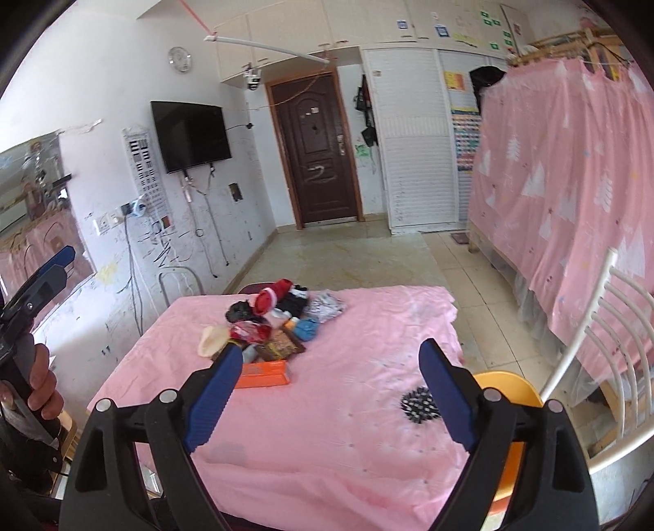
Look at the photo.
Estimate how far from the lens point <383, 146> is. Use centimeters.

214.9 centimeters

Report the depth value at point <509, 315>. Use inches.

49.1 inches

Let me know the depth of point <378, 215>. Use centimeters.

309.8 centimeters

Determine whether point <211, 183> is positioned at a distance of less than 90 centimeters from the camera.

No

